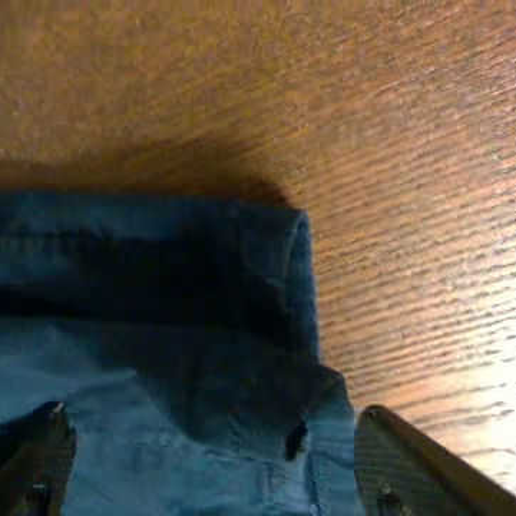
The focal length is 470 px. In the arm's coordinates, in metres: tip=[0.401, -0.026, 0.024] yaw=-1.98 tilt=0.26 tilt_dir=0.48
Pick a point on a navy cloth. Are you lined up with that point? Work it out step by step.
Navy cloth: pixel (45, 330)
Going straight down, the gripper lands at: (215, 416)
Error right in the picture ≈ -0.048 m
Error up in the picture ≈ 0.008 m
Picture right, in the arm's axes = (cos(yaw), sin(yaw)) = (cos(-1.98), sin(-1.98)) = (-0.398, -0.917)
Picture up, in the arm's axes = (-sin(yaw), cos(yaw)) = (0.917, -0.398)
Move = error right × picture right + error up × picture up = -0.048 × (-0.398, -0.917) + 0.008 × (0.917, -0.398) = (0.026, 0.041) m
New position = tip + move = (0.401, -0.026) + (0.026, 0.041) = (0.427, 0.015) m
Length of the move = √(0.026² + 0.041²) = 0.049 m
Lined up (within 0.02 m)? 0.049 ≥ 0.02, so no
